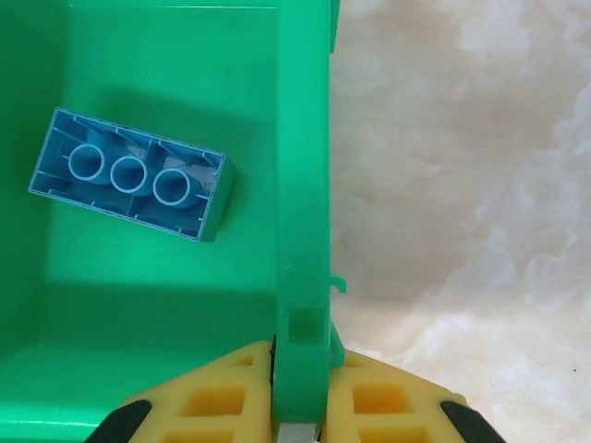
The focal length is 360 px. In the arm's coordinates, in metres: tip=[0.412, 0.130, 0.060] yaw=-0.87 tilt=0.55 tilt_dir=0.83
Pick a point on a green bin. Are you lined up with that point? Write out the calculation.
Green bin: at (302, 185)
Where the gripper would land: (298, 362)
Offset right in the picture ≈ 0.003 m
Offset up in the picture ≈ 0.039 m
Picture right, in the arm's axes = (cos(yaw), sin(yaw)) = (cos(-0.87), sin(-0.87)) = (0.645, -0.764)
Picture up, in the arm's axes = (-sin(yaw), cos(yaw)) = (0.764, 0.645)
Move = offset right × picture right + offset up × picture up = 0.003 × (0.645, -0.764) + 0.039 × (0.764, 0.645) = (0.032, 0.023) m
Goal = tip + move = (0.412, 0.130) + (0.032, 0.023) = (0.444, 0.153) m
Length of the move = √(0.032² + 0.023²) = 0.039 m
Lined up (within 0.02 m)? 0.039 ≥ 0.02, so no
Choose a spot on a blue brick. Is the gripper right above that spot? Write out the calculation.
Blue brick: at (129, 174)
Where the gripper would land: (298, 362)
Offset right in the picture ≈ -0.063 m
Offset up in the picture ≈ 0.057 m
Picture right, in the arm's axes = (cos(yaw), sin(yaw)) = (cos(-0.87), sin(-0.87)) = (0.645, -0.764)
Picture up, in the arm's axes = (-sin(yaw), cos(yaw)) = (0.764, 0.645)
Move = offset right × picture right + offset up × picture up = -0.063 × (0.645, -0.764) + 0.057 × (0.764, 0.645) = (0.003, 0.085) m
Goal = tip + move = (0.412, 0.130) + (0.003, 0.085) = (0.415, 0.215) m
Length of the move = √(0.003² + 0.085²) = 0.085 m
Lined up (within 0.02 m)? 0.085 ≥ 0.02, so no
